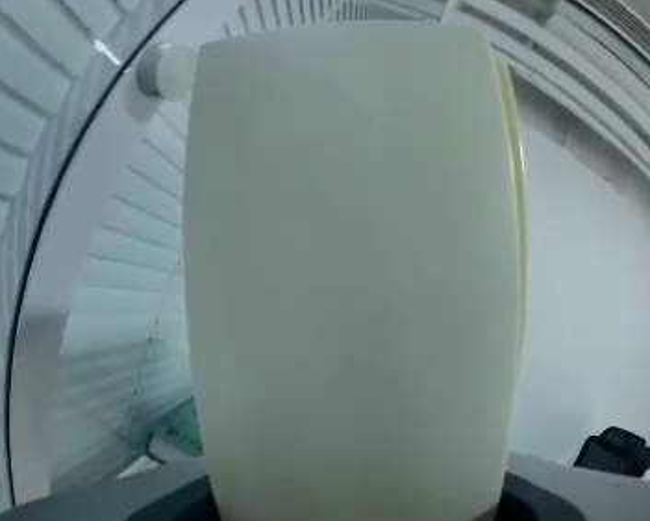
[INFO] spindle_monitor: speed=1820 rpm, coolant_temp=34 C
> Find the depth of the slab at x=354, y=280. No need to be exact.
About 6 cm
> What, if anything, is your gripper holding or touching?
It appears to be holding a large, pale, flat-faced object between its dark fingers.
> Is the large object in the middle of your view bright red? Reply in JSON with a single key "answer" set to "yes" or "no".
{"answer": "no"}
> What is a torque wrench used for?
A torque wrench is used to tighten a bolt or nut to a specific torque.
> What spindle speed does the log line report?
The log line reports a spindle speed of 1820 rpm.
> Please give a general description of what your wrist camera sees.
A large, pale greenish-white object with a smooth face and a yellowish right edge fills the middle of the view. Behind it on the left are white slatted blinds and a curved dark line, with pale surfaces to the right. A black object is partly visible near the lower right corner.
